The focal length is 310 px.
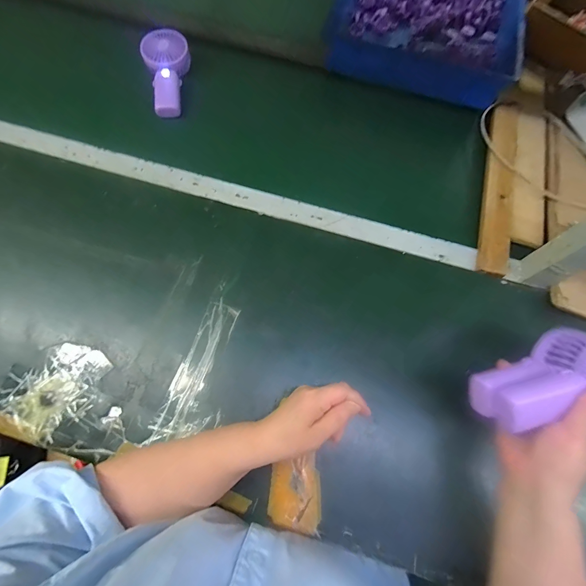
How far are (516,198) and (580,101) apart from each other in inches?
9.17

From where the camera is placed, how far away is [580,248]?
38.8 centimetres

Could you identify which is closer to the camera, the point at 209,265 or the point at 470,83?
the point at 209,265

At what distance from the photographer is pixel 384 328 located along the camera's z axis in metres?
0.46

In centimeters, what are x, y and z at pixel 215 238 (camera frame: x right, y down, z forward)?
(-12.1, -8.5, 48.5)

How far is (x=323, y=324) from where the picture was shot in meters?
0.45

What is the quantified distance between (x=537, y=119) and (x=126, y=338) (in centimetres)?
80.7

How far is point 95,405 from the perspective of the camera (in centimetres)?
39.2

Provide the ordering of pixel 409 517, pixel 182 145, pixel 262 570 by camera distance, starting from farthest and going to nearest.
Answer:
pixel 182 145 > pixel 409 517 > pixel 262 570

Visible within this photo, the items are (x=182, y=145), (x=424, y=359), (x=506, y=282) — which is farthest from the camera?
(x=182, y=145)

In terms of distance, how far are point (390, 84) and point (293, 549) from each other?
0.78 metres

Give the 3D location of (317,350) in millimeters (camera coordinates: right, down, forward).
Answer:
(34, 81, 444)

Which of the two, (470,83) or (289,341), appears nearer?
(289,341)

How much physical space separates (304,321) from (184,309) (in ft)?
0.57

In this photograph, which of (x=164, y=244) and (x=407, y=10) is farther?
(x=407, y=10)

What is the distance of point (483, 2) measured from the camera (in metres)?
0.68

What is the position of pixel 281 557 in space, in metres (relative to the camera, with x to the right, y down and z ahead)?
(-0.010, 0.229, 0.271)

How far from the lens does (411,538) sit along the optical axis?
1.156ft

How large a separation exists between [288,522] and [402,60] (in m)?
0.79

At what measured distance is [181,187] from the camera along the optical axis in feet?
1.72

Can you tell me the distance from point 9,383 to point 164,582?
13.35 inches

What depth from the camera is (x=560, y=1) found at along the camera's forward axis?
677mm

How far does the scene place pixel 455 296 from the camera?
45.6 cm
